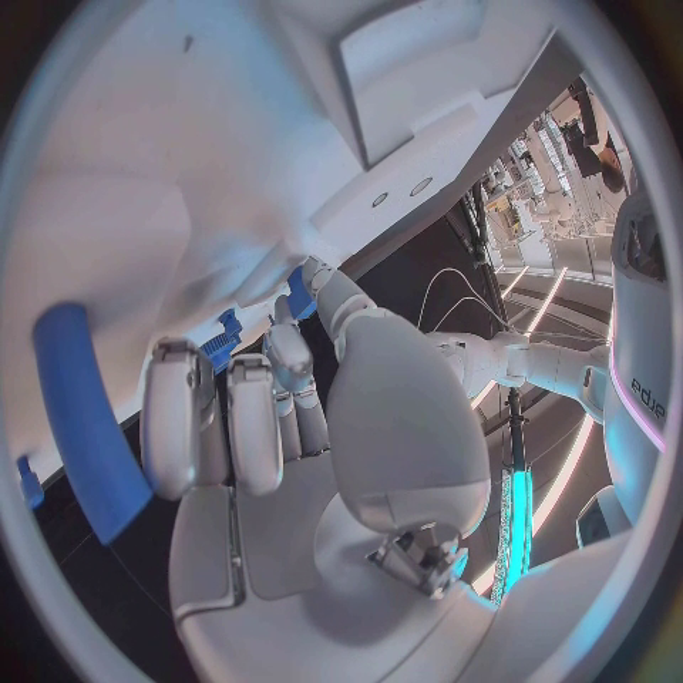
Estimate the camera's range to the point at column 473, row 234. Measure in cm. 52.9 centimeters
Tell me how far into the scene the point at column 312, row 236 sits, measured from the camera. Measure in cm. 12.0 centimeters
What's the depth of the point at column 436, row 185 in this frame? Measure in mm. 150 millimeters
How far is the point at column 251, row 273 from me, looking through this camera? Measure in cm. 10.9 centimeters
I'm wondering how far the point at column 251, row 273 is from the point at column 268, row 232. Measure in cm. 3.1 centimeters
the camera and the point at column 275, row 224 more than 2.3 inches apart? yes
